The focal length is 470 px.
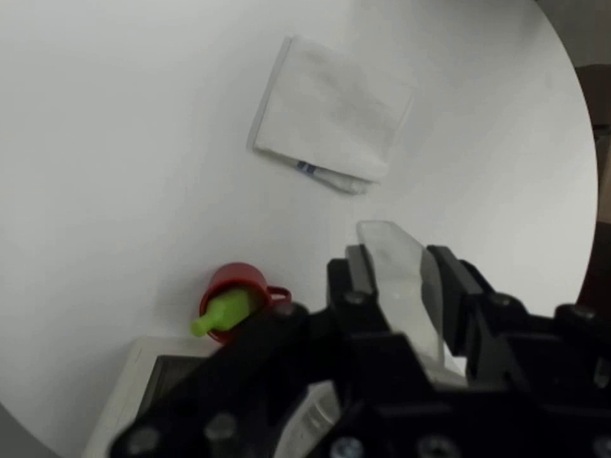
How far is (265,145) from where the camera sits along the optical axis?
58.8 centimetres

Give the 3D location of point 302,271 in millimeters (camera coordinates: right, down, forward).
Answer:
(-4, 59, 637)

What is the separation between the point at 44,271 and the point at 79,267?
1.73 inches

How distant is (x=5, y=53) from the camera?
0.55 meters

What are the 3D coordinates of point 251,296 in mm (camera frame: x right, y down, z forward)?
(-68, 85, 592)

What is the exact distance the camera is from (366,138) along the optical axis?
0.59 m

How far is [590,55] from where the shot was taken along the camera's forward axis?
1548mm

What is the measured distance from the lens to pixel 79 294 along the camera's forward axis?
2.030 feet

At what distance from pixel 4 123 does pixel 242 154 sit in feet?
0.94

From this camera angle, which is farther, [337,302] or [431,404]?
[337,302]

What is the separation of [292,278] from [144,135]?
0.866 ft

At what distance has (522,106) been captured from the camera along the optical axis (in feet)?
2.03

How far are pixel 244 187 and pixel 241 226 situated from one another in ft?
0.17

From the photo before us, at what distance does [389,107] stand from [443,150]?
0.328ft

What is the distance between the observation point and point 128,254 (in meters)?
0.61

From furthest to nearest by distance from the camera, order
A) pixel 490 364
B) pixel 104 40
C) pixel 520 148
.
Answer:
pixel 520 148, pixel 104 40, pixel 490 364

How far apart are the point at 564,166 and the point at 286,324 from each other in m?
0.65

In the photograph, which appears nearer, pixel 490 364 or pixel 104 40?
pixel 490 364

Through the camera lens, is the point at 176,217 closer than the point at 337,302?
No

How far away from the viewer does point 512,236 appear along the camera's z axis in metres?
0.66

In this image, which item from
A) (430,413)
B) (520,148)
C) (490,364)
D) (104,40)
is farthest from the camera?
(520,148)

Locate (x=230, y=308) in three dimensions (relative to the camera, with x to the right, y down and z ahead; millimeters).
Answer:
(-91, 97, 569)

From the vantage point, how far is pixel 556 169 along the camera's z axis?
641mm
